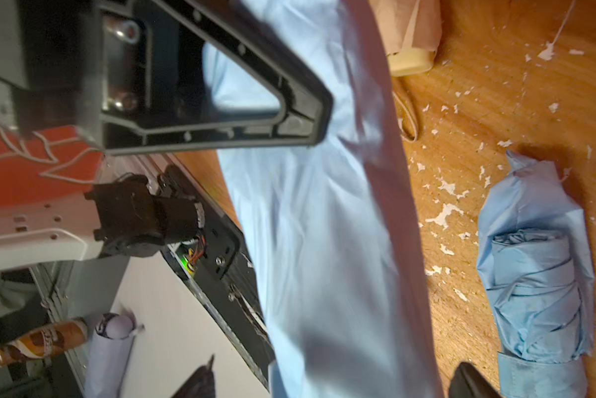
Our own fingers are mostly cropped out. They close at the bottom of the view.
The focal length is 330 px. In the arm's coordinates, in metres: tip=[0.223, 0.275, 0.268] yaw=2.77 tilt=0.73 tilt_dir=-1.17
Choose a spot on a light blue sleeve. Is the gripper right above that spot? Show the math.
Light blue sleeve: pixel (324, 204)
Where the gripper would land: (346, 375)
Gap right in the picture ≈ -0.010 m
Gap up in the picture ≈ 0.048 m
Picture right, in the arm's axes = (cos(yaw), sin(yaw)) = (cos(2.77), sin(2.77)) = (-0.932, 0.363)
Picture up, in the arm's axes = (-sin(yaw), cos(yaw)) = (-0.363, -0.932)
Move = gap right × picture right + gap up × picture up = -0.010 × (-0.932, 0.363) + 0.048 × (-0.363, -0.932) = (-0.008, -0.048) m
Target = tip + move = (0.223, 0.275) + (-0.008, -0.048) = (0.215, 0.227) m
Distance to move = √((-0.008)² + (-0.048)²) = 0.049 m
Lined up (within 0.02 m)? 0.049 ≥ 0.02, so no
